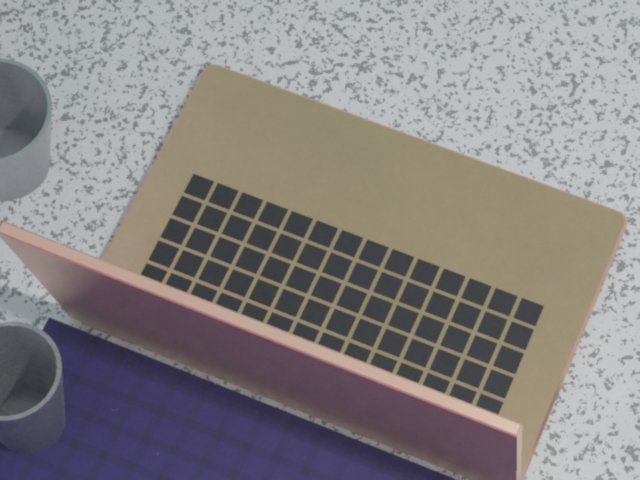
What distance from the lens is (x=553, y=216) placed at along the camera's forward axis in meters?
1.334

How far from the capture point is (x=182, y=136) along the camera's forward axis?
4.493ft

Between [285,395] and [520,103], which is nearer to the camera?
[285,395]

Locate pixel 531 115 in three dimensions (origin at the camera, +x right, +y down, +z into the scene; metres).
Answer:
(0.152, -0.090, 1.384)

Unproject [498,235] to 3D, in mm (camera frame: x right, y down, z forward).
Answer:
(123, -3, 1328)

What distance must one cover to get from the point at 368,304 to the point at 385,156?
0.116 meters

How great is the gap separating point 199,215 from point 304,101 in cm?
11.7

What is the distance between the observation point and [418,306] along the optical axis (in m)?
1.305

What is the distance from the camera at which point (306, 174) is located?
4.440ft

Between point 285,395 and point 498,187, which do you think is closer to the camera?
point 285,395

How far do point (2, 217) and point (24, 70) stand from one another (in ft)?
0.355

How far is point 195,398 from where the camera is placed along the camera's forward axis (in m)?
1.292

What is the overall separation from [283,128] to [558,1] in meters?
0.232

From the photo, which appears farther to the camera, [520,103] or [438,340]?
[520,103]

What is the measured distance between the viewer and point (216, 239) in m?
1.332

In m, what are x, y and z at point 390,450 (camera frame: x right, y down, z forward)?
(0.047, 0.139, 1.273)

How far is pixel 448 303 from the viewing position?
130.5 cm

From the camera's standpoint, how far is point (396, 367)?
1286 millimetres

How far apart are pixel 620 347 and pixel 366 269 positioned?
0.591 feet

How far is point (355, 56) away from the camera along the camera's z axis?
4.626ft

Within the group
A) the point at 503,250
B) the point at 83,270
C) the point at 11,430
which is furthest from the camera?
the point at 503,250

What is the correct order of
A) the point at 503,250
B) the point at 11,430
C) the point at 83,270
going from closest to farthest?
the point at 83,270 < the point at 11,430 < the point at 503,250

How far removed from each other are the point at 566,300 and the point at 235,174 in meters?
0.248
